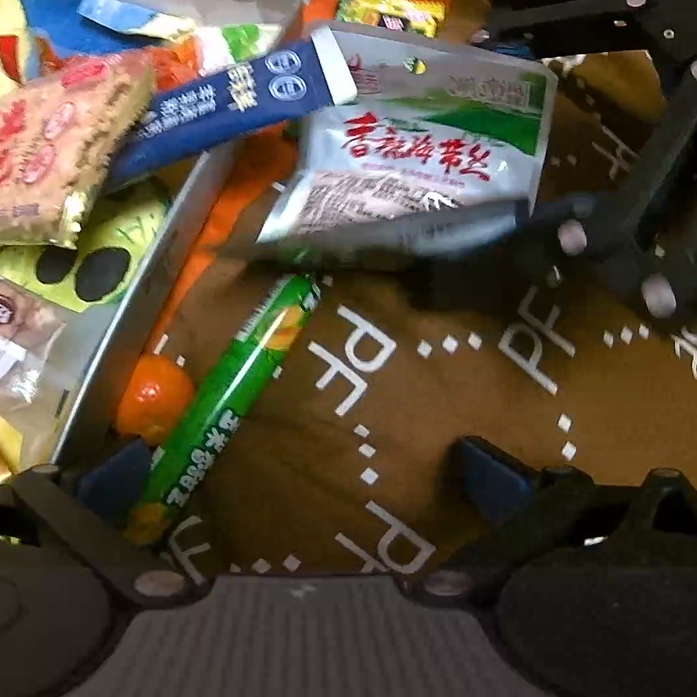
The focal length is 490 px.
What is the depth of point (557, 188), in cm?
17.4
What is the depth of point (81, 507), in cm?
8.0
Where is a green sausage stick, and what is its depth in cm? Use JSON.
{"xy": [236, 381], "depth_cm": 15.5}
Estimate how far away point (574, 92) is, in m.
0.189
